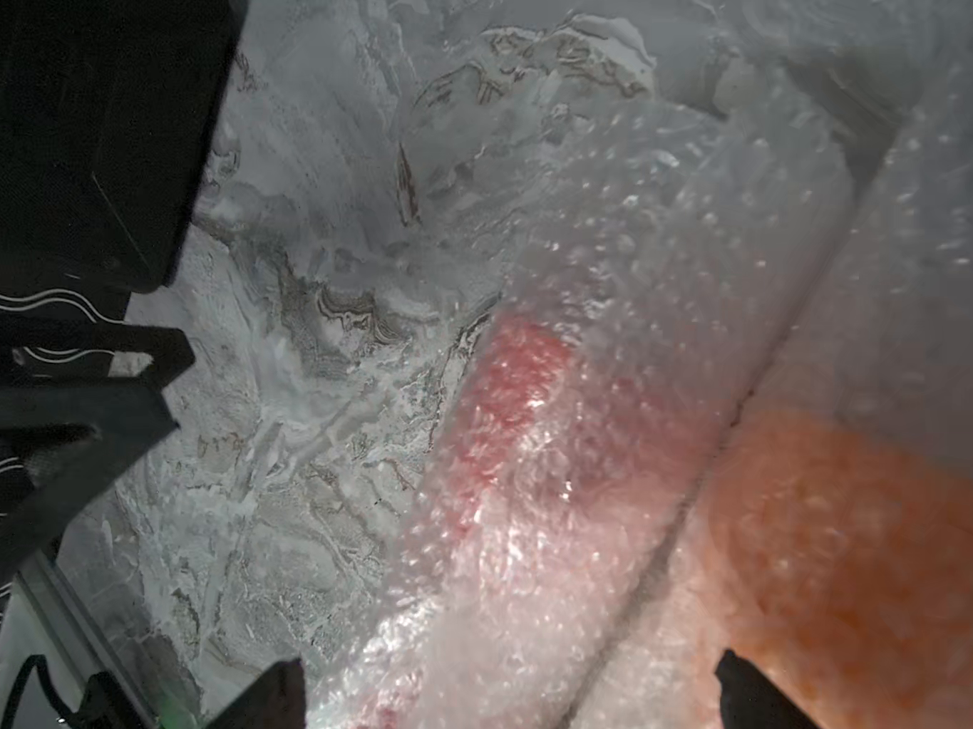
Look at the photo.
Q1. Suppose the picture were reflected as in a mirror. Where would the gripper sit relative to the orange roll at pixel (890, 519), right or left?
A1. right

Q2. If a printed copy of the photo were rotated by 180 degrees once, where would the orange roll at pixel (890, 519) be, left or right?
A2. left

